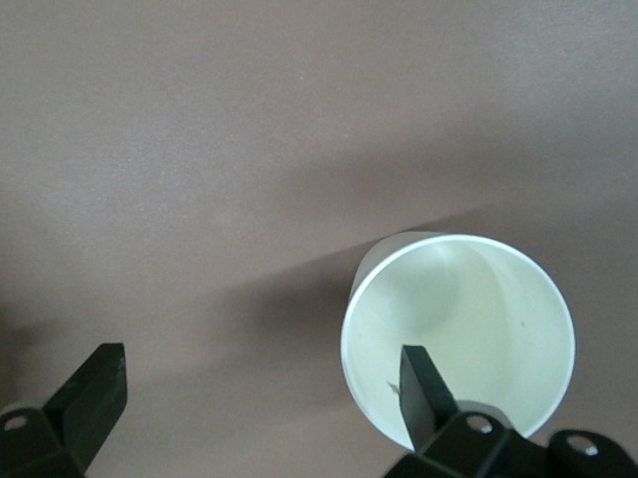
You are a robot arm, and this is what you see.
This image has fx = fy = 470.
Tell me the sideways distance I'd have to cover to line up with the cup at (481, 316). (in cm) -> right by 9.6 centimeters
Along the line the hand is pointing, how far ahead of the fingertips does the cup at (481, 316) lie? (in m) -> about 0.047 meters
